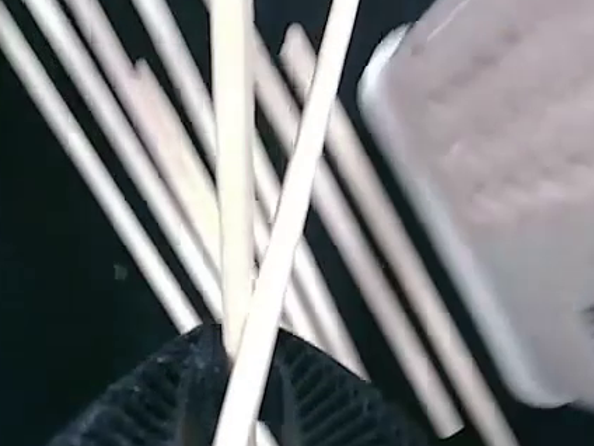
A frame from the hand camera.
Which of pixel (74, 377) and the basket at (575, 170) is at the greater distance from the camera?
Pixel (74, 377) sits farther back.
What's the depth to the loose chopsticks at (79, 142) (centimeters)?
Roughly 20.5 centimeters from the viewpoint.
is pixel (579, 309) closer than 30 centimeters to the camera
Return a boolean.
True
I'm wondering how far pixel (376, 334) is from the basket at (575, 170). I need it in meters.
Just about 0.091 meters.
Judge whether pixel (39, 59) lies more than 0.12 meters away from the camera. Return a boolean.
True
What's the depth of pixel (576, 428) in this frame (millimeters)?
The depth is 225 millimeters.
